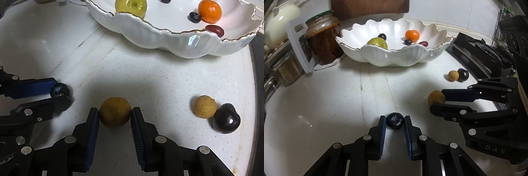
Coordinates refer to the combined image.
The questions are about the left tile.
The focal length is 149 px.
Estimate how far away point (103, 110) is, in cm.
11.8
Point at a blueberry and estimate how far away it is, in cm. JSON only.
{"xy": [195, 17], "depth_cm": 20.4}
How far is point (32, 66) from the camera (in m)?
0.196
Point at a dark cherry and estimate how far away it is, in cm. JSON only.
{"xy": [226, 118], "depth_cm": 9.9}
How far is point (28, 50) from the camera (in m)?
0.223
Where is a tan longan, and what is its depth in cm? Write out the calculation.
Pixel: (115, 111)
Edge pixels: (99, 112), (131, 112)
Apparent size = 131 − 99 = 32 px
True size ≈ 2.6 cm
Distance from the camera = focal length × true size ÷ apparent size = 149 × 2.6 ÷ 32 = 12.1 cm
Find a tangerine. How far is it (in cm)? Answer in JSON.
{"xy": [209, 11], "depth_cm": 19.4}
